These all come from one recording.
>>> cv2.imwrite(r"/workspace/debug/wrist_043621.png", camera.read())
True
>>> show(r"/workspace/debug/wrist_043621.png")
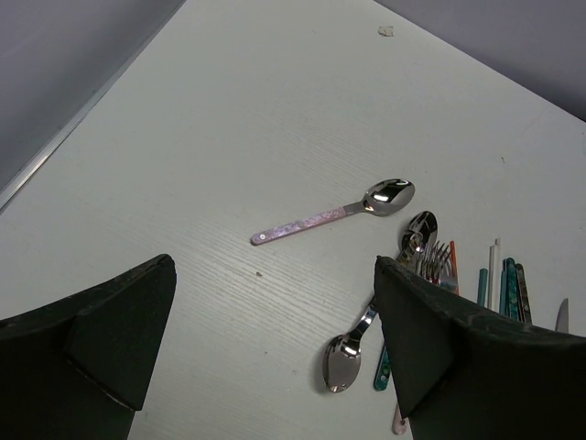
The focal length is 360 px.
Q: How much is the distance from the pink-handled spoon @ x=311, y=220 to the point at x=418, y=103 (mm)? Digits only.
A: 264
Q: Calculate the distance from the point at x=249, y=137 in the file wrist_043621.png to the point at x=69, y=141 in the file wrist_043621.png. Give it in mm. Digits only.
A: 197
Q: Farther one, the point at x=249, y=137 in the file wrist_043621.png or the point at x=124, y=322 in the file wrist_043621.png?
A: point at x=249, y=137 in the file wrist_043621.png
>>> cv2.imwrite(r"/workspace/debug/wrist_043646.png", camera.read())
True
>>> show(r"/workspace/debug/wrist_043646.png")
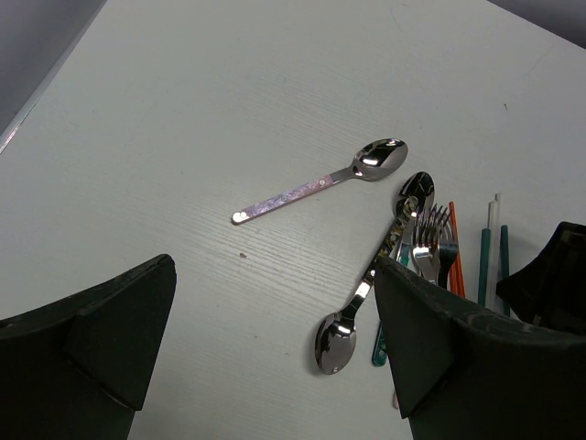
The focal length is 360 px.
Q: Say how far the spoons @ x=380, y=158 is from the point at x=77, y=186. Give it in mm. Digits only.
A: 310
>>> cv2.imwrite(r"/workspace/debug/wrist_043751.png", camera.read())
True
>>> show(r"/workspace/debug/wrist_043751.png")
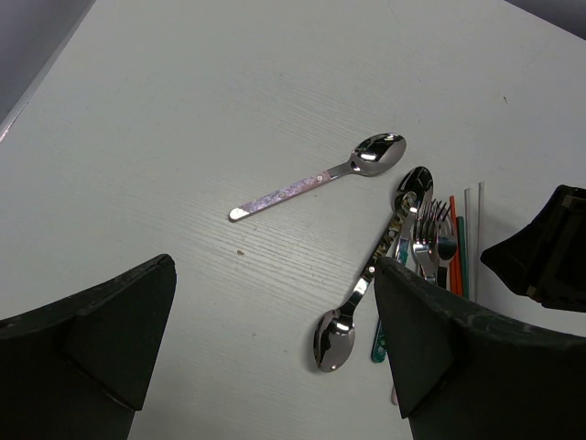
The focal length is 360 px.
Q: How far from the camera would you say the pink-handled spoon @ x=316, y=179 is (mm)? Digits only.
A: 385
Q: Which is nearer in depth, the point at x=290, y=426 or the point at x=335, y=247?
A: point at x=290, y=426
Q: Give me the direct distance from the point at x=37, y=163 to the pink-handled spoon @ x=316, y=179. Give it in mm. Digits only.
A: 274
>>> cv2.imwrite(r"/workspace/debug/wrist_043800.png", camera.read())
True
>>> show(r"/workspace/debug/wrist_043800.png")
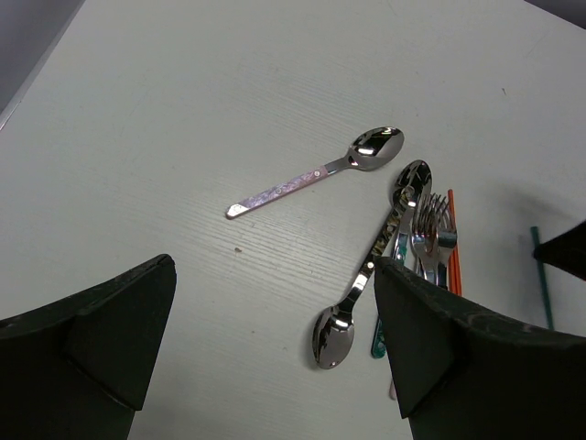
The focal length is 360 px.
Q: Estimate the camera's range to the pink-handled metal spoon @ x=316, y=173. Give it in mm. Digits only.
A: 382
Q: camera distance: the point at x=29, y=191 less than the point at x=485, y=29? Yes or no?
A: Yes
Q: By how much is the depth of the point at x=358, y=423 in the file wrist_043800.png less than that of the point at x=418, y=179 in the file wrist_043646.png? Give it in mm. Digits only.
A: 57
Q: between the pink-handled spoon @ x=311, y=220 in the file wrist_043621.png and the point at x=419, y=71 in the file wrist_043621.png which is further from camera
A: point at x=419, y=71 in the file wrist_043621.png
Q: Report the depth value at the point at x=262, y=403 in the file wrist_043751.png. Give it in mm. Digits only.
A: 327
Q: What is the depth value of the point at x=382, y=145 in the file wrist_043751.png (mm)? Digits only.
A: 386
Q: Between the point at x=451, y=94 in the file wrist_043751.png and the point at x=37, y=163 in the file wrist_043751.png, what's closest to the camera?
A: point at x=37, y=163 in the file wrist_043751.png
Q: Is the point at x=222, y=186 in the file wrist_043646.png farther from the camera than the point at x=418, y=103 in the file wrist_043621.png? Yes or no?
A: No
